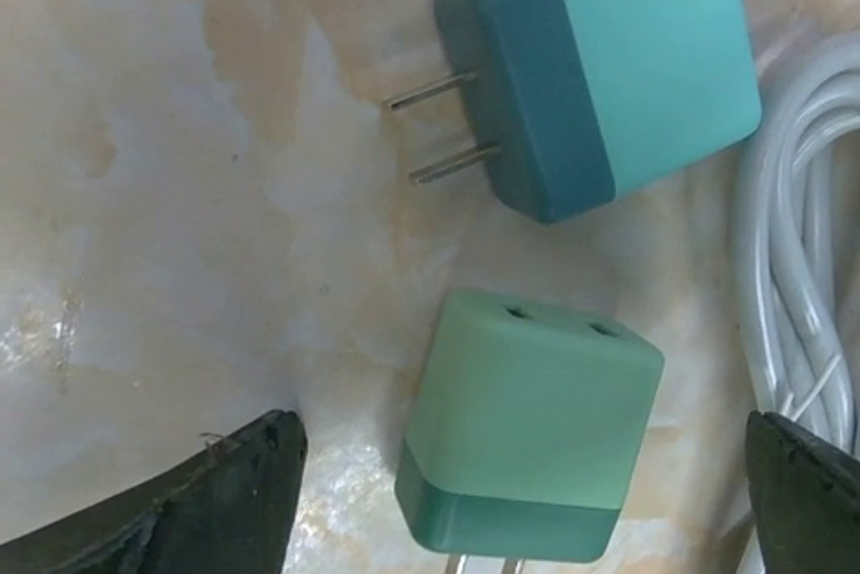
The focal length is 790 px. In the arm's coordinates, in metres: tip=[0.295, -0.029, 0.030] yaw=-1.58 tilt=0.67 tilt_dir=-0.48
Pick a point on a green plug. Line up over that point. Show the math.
Green plug: at (531, 414)
Going straight down, the gripper lands at: (519, 426)
Gap right in the image ≈ -0.001 m
Gap up in the image ≈ 0.006 m
Image right, in the arm's axes = (cos(yaw), sin(yaw)) = (cos(-1.58), sin(-1.58)) = (-0.009, -1.000)
Image up, in the arm's axes = (-sin(yaw), cos(yaw)) = (1.000, -0.009)
Move = gap right × image right + gap up × image up = -0.001 × (-0.009, -1.000) + 0.006 × (1.000, -0.009) = (0.006, 0.001) m
Goal = tip + move = (0.295, -0.029) + (0.006, 0.001) = (0.301, -0.028) m
Distance to move = √(0.006² + 0.001²) = 0.006 m
Lined up before moving (within 0.02 m)? 0.006 < 0.02, so yes
